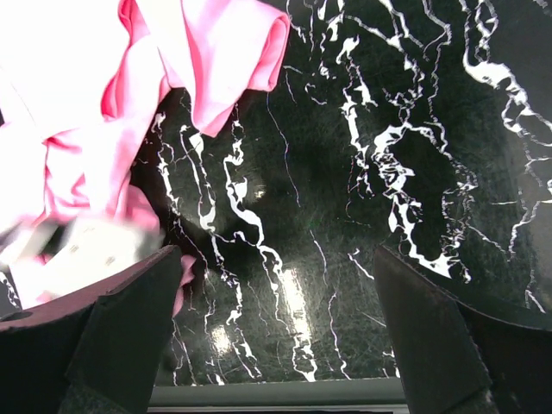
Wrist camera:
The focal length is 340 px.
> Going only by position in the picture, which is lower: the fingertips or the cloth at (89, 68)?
The fingertips.
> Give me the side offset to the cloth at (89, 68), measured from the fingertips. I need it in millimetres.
175 millimetres left.
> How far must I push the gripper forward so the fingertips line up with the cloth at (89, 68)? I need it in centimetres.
22.2 centimetres.
